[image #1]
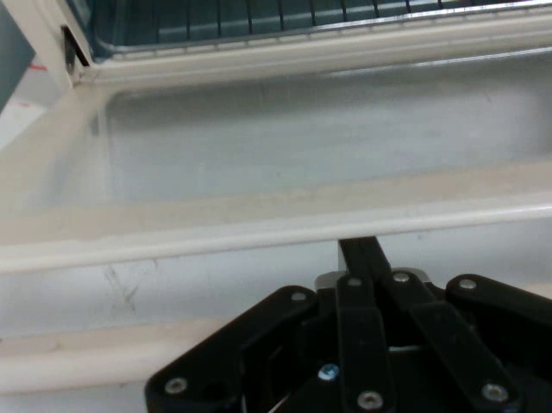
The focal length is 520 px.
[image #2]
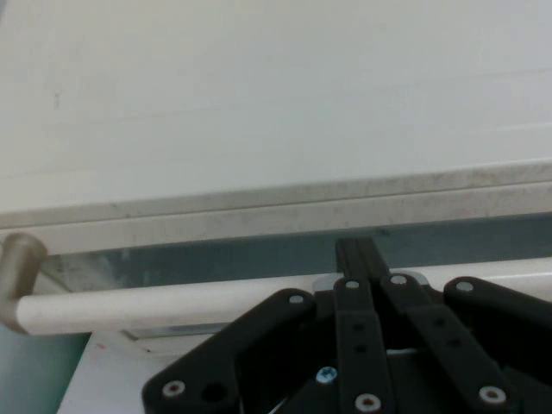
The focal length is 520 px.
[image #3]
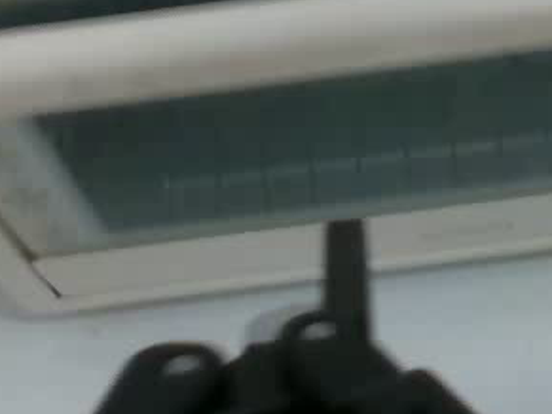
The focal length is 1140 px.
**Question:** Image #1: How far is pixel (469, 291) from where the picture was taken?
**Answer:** 0.140 metres

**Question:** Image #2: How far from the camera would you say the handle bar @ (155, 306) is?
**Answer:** 0.231 metres

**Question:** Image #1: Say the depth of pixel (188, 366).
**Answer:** 0.112 metres

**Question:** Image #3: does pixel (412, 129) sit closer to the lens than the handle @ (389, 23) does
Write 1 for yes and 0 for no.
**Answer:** 0

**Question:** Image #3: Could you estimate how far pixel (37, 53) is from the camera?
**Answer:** 0.294 metres

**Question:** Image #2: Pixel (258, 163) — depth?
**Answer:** 0.232 metres

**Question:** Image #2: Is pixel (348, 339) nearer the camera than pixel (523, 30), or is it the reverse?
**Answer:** pixel (348, 339)

